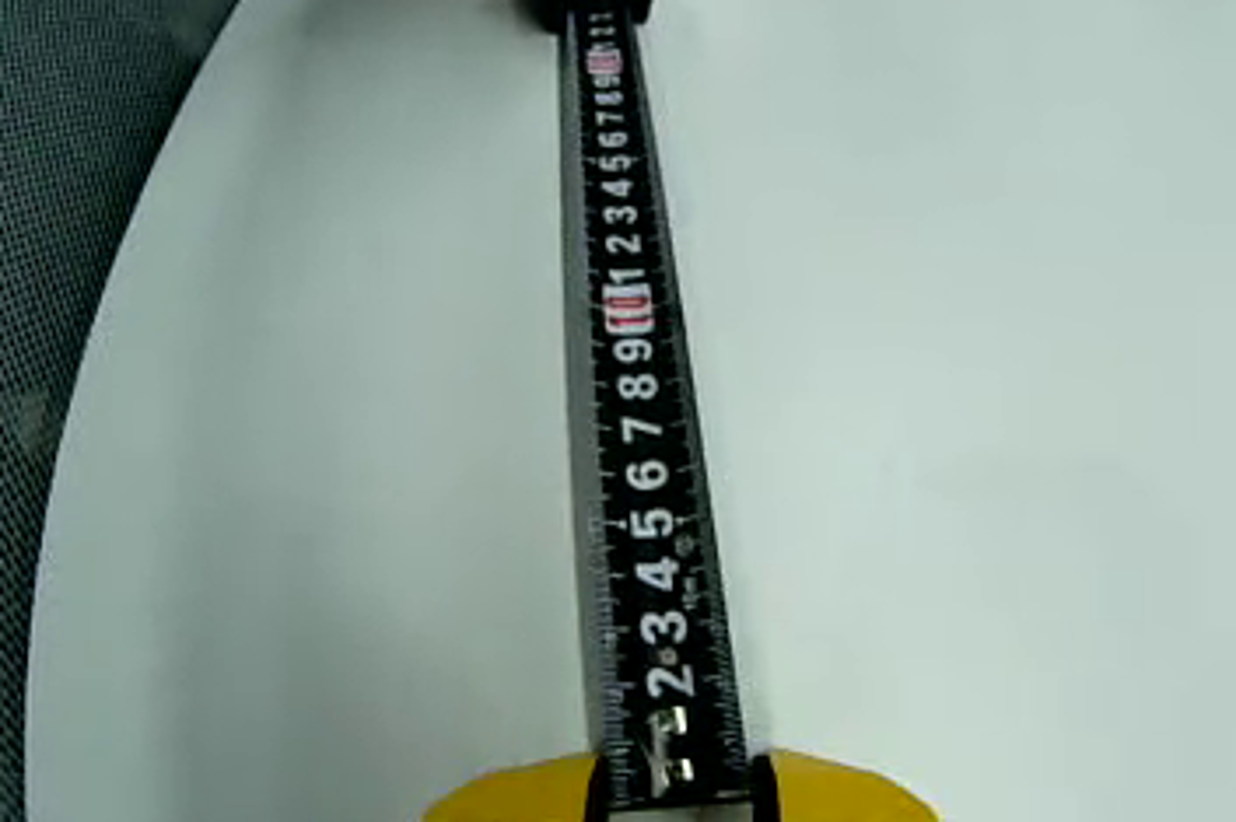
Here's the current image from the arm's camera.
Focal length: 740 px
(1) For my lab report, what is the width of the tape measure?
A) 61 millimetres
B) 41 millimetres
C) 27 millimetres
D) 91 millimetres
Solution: C
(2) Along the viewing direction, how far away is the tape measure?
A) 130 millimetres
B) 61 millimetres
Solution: A
